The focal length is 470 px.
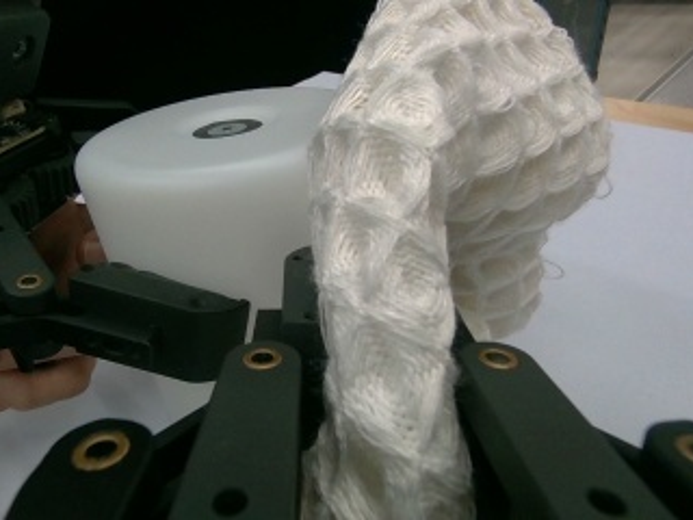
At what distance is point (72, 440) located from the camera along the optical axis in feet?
0.186

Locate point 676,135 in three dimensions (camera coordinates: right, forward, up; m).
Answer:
(0.239, 0.357, 0.090)

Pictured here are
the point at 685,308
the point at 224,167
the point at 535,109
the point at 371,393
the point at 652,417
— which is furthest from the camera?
the point at 685,308

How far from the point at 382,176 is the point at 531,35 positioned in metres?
0.049

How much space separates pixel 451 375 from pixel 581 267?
22.8 cm

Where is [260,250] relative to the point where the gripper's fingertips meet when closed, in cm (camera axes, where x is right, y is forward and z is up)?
(-2.4, 1.3, 0.9)

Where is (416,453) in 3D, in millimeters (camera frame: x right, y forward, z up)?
(9, 65, -26)

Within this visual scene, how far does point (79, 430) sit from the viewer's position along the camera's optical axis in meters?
0.058

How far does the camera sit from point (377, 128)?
7.2 cm

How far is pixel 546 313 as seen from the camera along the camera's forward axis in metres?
0.247

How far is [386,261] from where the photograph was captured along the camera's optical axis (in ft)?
0.224

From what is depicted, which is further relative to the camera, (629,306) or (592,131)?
(629,306)

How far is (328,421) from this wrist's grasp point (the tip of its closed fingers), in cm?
4.2

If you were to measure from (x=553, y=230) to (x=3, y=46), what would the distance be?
28.3 centimetres

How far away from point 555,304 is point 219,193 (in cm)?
19.7

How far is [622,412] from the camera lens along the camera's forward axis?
0.661ft

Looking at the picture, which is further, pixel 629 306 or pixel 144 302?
pixel 629 306

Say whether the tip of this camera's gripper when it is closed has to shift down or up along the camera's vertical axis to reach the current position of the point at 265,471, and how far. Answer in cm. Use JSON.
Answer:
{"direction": "down", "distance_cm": 1.7}

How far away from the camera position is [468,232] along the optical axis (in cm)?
9.9

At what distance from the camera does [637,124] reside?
0.379 metres

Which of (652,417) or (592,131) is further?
(652,417)

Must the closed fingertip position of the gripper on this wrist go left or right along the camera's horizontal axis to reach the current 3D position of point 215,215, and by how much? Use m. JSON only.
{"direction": "left", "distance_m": 0.035}

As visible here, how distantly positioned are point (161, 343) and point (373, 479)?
6.6 cm

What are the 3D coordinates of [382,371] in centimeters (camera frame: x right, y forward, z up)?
(0.5, 6.8, -1.6)

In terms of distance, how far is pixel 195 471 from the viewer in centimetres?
5.2

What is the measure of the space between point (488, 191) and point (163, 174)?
0.078 m

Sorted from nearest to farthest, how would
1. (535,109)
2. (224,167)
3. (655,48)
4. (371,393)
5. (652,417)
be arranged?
1. (371,393)
2. (535,109)
3. (224,167)
4. (652,417)
5. (655,48)
